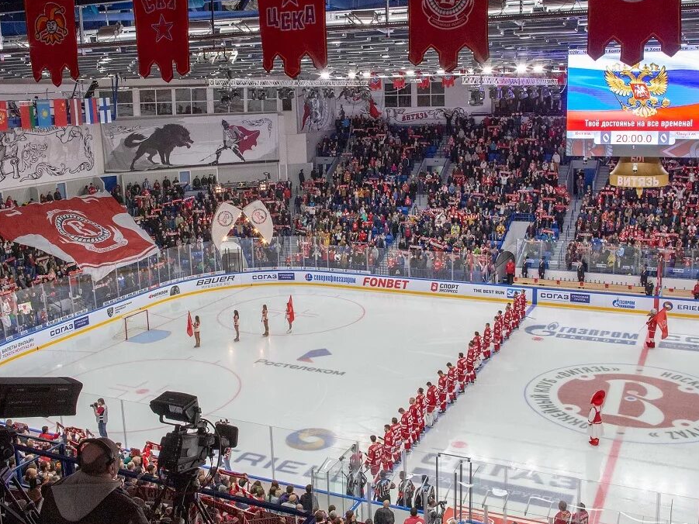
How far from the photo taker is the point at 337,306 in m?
27.8

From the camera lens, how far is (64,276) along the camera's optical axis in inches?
1044

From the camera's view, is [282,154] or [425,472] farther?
[282,154]

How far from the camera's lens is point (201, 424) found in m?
4.26

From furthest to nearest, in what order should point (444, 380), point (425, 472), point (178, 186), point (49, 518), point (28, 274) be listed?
point (178, 186), point (28, 274), point (444, 380), point (425, 472), point (49, 518)

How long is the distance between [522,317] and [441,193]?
1117 centimetres

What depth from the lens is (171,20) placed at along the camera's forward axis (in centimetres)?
805

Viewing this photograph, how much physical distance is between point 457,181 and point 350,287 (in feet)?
27.6

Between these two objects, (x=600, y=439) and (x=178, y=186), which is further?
(x=178, y=186)

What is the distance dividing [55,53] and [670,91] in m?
16.6

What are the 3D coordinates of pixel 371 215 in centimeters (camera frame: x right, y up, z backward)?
(95, 207, -3414)

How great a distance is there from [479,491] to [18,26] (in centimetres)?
1241

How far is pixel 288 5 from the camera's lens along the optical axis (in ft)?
25.2

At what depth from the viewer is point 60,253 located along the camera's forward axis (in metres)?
26.6

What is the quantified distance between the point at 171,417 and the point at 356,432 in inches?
484

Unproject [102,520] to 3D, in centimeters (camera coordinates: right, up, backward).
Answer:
(-105, -110, -335)

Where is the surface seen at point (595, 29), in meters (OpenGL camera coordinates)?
(2.16, 2.05, -6.77)

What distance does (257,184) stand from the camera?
3794cm

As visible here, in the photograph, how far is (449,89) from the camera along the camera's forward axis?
42.8 m

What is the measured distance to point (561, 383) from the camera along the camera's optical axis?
19.2 meters

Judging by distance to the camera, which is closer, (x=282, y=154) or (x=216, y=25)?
(x=216, y=25)

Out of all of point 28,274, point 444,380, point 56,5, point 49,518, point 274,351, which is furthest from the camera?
point 28,274

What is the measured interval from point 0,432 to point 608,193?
98.0ft
